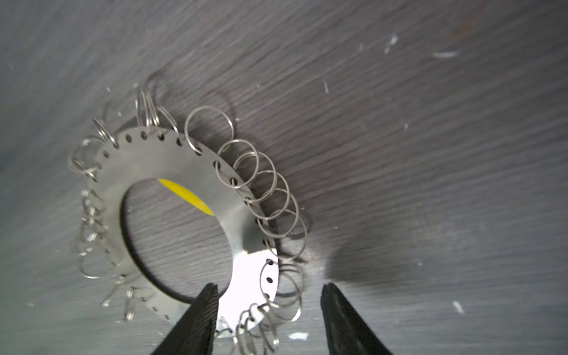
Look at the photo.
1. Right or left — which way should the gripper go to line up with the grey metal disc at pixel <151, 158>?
Left.
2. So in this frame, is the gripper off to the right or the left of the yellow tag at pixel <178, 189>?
Right.
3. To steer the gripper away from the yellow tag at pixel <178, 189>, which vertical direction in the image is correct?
Down.
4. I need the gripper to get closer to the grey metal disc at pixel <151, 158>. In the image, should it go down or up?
Up.
